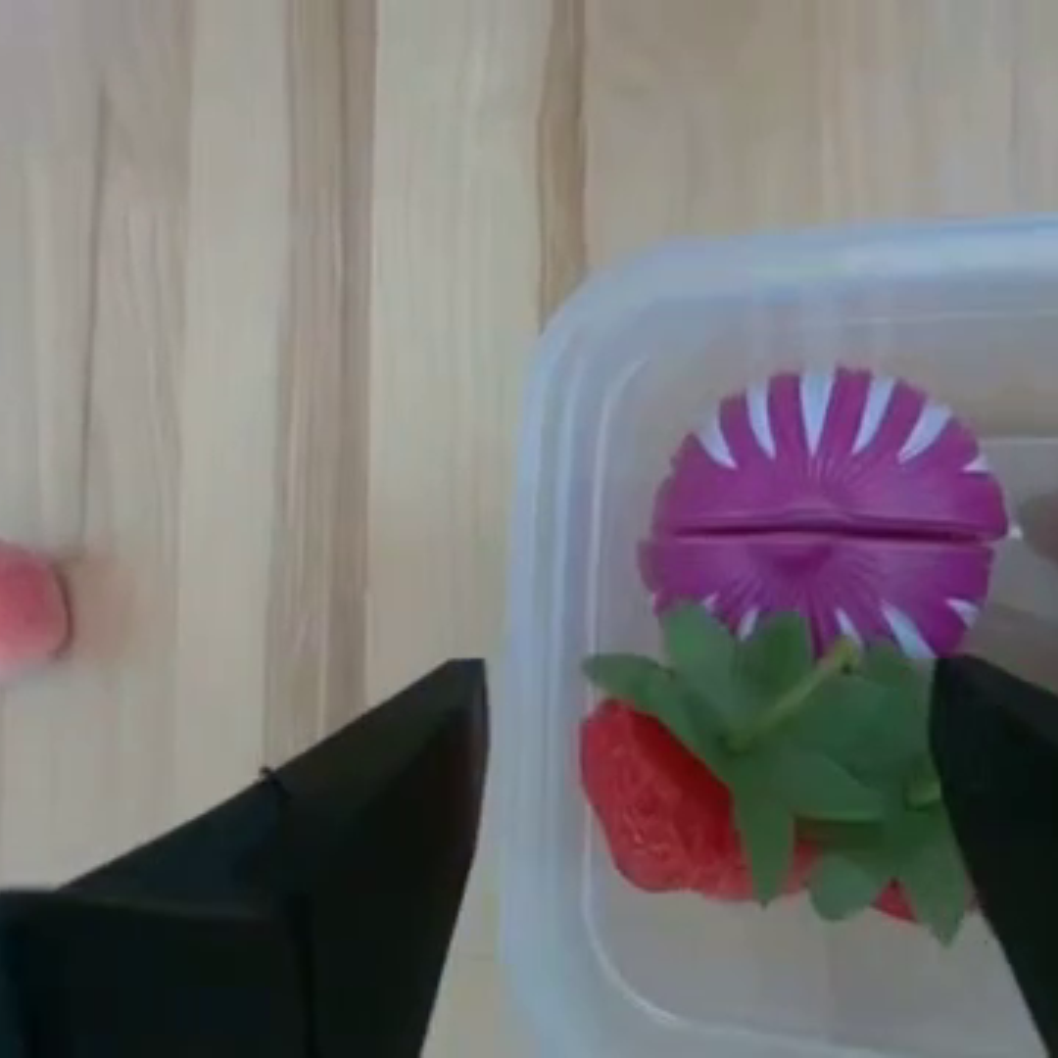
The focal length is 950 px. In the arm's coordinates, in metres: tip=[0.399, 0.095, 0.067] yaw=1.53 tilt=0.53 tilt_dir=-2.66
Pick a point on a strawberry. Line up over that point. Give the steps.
Strawberry: at (745, 777)
Where the gripper would land: (738, 679)
Offset right in the image: about 0.002 m
Offset up in the image: about -0.013 m
Image right, in the arm's axes = (cos(yaw), sin(yaw)) = (cos(1.53), sin(1.53)) = (0.041, 0.999)
Image up, in the arm's axes = (-sin(yaw), cos(yaw)) = (-0.999, 0.041)
Move = offset right * image right + offset up * image up = 0.002 * (0.041, 0.999) + (-0.013) * (-0.999, 0.041) = (0.013, 0.001) m
Target = tip + move = (0.399, 0.095) + (0.013, 0.001) = (0.412, 0.096) m
Distance to move = sqrt(0.013^2 + 0.001^2) = 0.013 m
Lined up before the move (within 0.02 m)? 0.013 < 0.02, so yes
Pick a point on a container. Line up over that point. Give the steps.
Container: at (556, 592)
Where the gripper would land: (738, 679)
Offset right in the image: about -0.043 m
Offset up in the image: about 0.013 m
Image right, in the arm's axes = (cos(yaw), sin(yaw)) = (cos(1.53), sin(1.53)) = (0.041, 0.999)
Image up, in the arm's axes = (-sin(yaw), cos(yaw)) = (-0.999, 0.041)
Move = offset right * image right + offset up * image up = -0.043 * (0.041, 0.999) + 0.013 * (-0.999, 0.041) = (-0.015, -0.042) m
Target = tip + move = (0.399, 0.095) + (-0.015, -0.042) = (0.384, 0.053) m
Distance to move = sqrt((-0.015)^2 + (-0.042)^2) = 0.045 m
Lined up before the move (within 0.02 m)? 0.045 >= 0.02, so no
